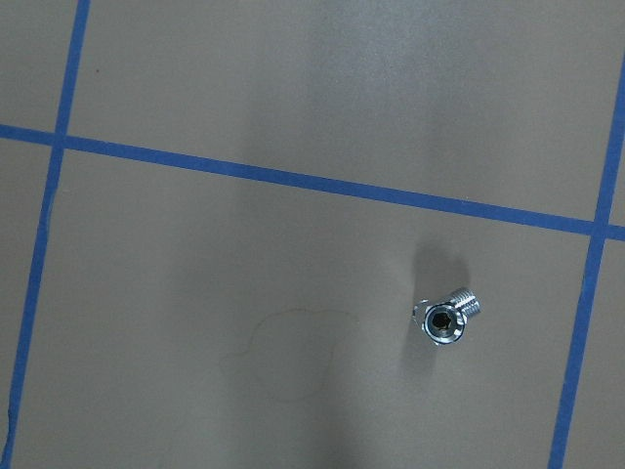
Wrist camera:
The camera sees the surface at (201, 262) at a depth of 13.2 inches.
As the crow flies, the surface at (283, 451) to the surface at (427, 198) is 8.4 inches.
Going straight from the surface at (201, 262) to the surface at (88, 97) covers 6.0 inches.
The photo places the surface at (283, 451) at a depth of 13.0 inches.
